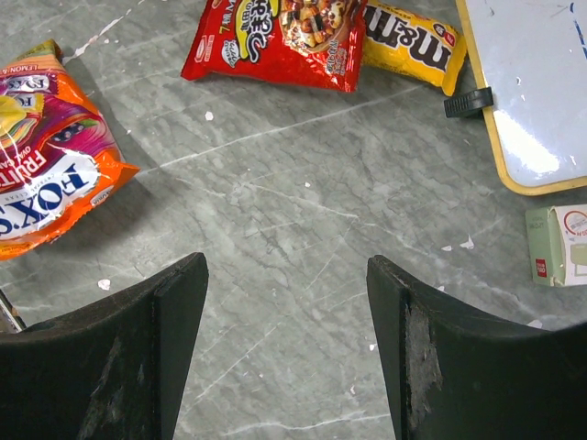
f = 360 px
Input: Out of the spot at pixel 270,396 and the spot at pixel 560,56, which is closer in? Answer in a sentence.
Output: Between the spot at pixel 270,396 and the spot at pixel 560,56, the one closer to the camera is the spot at pixel 560,56.
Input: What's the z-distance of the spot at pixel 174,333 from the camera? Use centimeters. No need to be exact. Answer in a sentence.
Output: The estimated depth of the spot at pixel 174,333 from the camera is 11 cm.
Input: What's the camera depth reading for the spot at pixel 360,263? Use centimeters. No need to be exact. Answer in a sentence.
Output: The spot at pixel 360,263 is at a depth of 28 cm.
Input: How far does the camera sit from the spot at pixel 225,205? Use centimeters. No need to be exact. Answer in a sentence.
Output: The spot at pixel 225,205 sits 29 cm from the camera.
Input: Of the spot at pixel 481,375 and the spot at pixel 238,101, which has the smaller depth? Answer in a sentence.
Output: For the spot at pixel 481,375 versus the spot at pixel 238,101, closer to the camera is the spot at pixel 481,375.
